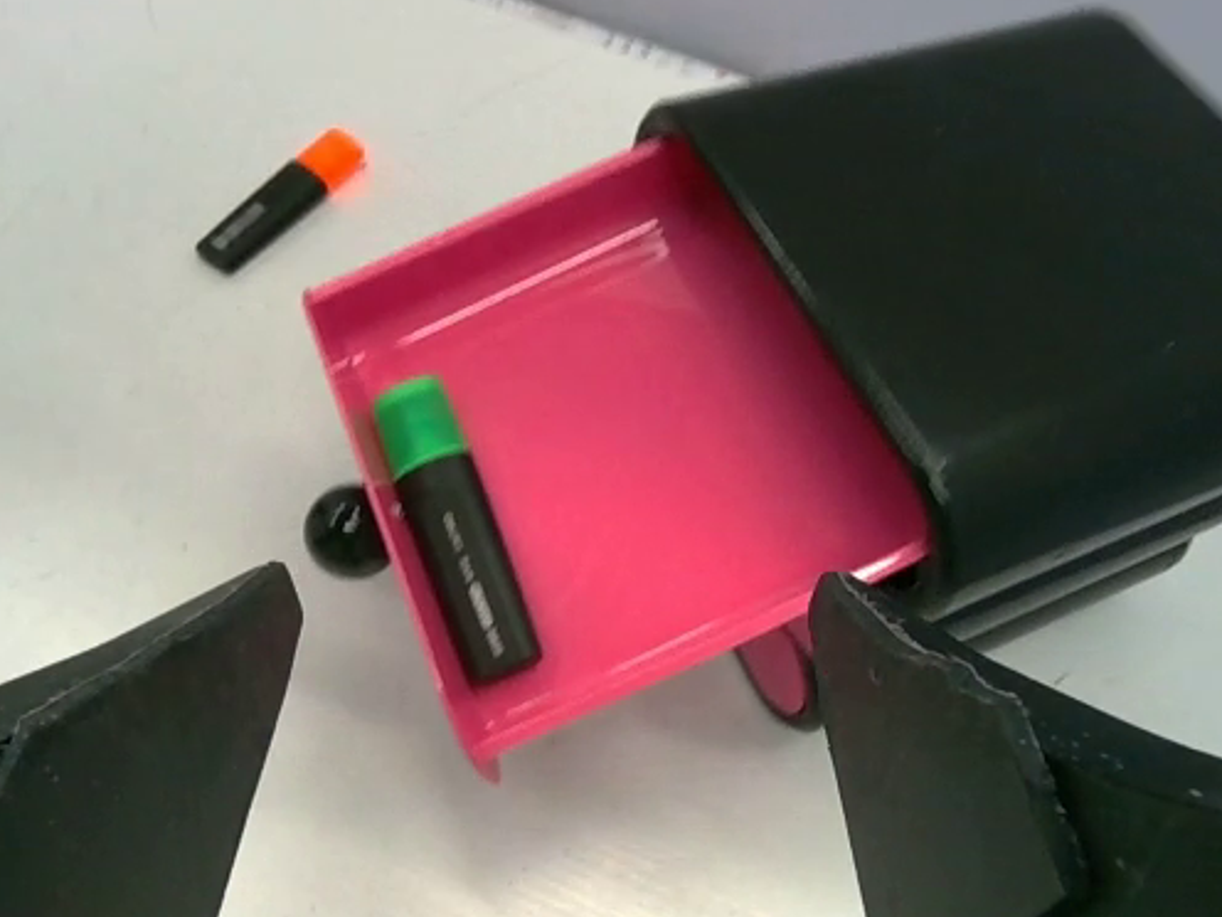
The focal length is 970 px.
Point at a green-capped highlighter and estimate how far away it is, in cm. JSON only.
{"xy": [447, 509], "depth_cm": 30.8}
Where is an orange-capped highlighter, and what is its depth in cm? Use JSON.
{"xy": [331, 158], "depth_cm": 52.0}
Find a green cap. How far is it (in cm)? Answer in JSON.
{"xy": [420, 430], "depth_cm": 31.9}
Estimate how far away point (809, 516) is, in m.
0.30
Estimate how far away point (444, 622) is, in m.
0.30
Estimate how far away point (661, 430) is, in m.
0.32
